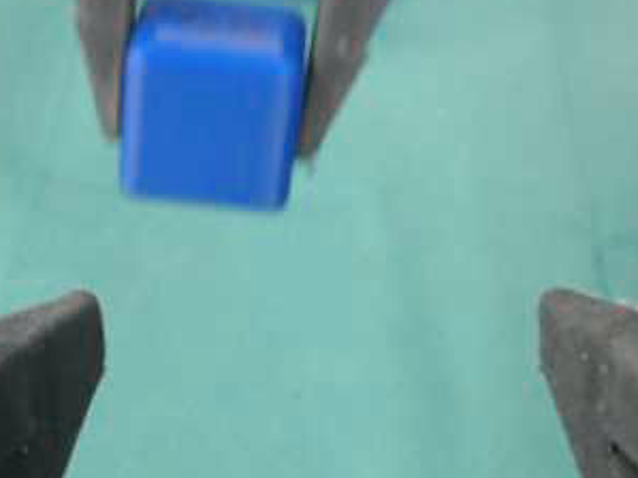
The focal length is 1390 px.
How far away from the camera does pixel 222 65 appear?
0.781 feet

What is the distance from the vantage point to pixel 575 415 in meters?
0.146

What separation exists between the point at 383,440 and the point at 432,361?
1.79 inches

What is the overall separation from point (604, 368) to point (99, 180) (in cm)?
44.8

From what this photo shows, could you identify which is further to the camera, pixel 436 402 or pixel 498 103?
pixel 498 103

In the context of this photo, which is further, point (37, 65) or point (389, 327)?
point (37, 65)

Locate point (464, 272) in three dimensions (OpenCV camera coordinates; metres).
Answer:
(0.058, 0.013, 0.552)

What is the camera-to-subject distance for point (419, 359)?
0.511 meters

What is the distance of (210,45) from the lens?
237mm

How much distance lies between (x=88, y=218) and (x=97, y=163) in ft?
0.118

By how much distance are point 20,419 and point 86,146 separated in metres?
0.460

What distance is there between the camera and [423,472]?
470mm

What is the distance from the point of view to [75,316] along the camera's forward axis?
14.7 cm

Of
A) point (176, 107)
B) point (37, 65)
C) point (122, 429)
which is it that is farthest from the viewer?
point (37, 65)

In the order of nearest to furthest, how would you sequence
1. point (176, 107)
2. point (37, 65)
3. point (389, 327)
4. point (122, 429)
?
point (176, 107) < point (122, 429) < point (389, 327) < point (37, 65)

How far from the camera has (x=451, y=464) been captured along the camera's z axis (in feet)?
1.556

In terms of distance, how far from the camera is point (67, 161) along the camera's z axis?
22.48 inches

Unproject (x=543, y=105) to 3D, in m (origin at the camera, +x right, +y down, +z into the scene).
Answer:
(0.104, -0.062, 0.644)

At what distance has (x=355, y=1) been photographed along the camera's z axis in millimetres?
251

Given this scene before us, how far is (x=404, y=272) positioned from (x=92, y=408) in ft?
0.464

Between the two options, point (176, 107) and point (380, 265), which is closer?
point (176, 107)

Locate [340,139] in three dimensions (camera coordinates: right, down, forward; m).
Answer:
(0.009, -0.043, 0.606)

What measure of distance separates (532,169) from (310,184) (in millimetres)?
101
